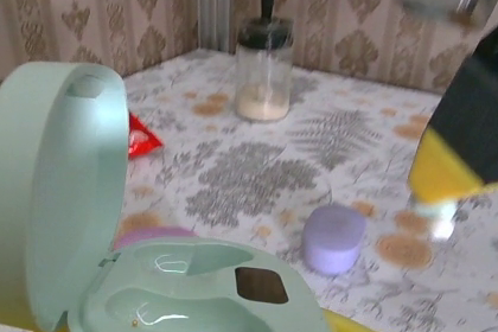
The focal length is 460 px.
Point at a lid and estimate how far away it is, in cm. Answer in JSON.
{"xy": [77, 186], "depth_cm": 8.6}
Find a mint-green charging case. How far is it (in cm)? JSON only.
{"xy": [222, 320], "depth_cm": 6.8}
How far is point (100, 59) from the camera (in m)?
0.67
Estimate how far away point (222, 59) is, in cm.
75.7
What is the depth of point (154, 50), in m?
0.75
